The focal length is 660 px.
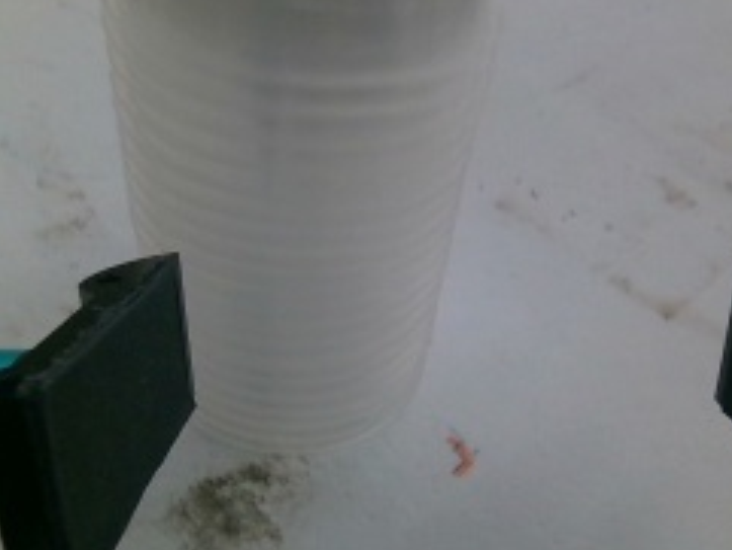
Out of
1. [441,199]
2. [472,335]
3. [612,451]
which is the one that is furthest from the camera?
[472,335]

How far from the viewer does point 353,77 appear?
10.1cm

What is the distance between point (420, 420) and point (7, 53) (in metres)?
0.250

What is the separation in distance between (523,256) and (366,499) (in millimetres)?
107

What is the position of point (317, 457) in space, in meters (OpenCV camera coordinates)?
(-0.011, 0.043, 0.157)

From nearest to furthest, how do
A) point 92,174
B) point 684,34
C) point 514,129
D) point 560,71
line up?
1. point 92,174
2. point 514,129
3. point 560,71
4. point 684,34

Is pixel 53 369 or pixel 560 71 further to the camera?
pixel 560 71

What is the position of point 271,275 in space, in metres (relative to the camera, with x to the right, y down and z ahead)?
(-0.017, 0.000, 0.125)

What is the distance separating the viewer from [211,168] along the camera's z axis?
0.112 meters

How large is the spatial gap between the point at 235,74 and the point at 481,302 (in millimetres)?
123

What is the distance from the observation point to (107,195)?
224mm

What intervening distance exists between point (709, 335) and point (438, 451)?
101 millimetres

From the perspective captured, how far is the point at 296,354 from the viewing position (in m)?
0.137

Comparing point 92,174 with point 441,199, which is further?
point 92,174

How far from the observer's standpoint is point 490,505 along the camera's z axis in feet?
0.496

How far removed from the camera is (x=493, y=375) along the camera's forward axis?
181 mm

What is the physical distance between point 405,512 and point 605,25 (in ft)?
1.166

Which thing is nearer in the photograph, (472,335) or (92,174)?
(472,335)

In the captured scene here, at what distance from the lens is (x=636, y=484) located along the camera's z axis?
15.8cm

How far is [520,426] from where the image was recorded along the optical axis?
0.168m

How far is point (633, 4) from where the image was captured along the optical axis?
44.2cm

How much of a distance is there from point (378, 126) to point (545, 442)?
0.324ft

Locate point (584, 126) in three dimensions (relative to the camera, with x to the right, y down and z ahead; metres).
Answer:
(0.100, -0.068, 0.297)
